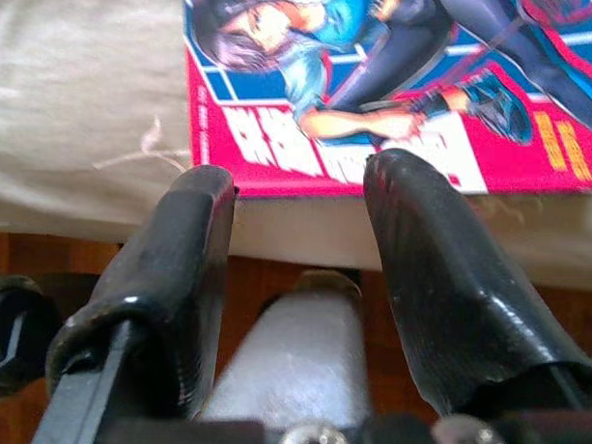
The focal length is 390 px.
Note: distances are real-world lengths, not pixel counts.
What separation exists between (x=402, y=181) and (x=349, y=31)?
15.2 cm

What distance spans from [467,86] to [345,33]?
67 mm

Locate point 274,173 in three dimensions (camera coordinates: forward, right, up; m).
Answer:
(0.212, -0.012, 0.027)

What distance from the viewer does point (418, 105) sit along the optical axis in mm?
196

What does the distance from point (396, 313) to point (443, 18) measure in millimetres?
168

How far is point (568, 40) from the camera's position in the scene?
0.176 meters

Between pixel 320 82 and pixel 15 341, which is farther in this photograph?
pixel 15 341

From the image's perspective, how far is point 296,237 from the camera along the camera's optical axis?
0.778 ft

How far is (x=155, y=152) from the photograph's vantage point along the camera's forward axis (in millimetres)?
228

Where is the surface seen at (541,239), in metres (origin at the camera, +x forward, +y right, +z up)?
(0.210, 0.133, -0.010)

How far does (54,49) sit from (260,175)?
0.479 ft

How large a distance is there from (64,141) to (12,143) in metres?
0.036

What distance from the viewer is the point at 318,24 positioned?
0.201 m

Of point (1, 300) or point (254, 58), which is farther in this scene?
point (1, 300)

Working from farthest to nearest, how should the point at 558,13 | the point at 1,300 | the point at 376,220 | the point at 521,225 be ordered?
the point at 1,300 → the point at 521,225 → the point at 558,13 → the point at 376,220

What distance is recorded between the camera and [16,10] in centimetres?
22.6

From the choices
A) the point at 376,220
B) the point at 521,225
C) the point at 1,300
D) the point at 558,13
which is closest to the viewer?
the point at 376,220

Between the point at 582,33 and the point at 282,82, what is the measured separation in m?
0.141

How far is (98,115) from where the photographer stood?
0.228 m

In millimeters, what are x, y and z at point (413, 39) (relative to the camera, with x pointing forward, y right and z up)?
(193, 59, 92)

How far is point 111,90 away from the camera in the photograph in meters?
0.224

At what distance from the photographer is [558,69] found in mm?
179

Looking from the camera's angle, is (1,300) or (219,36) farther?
(1,300)
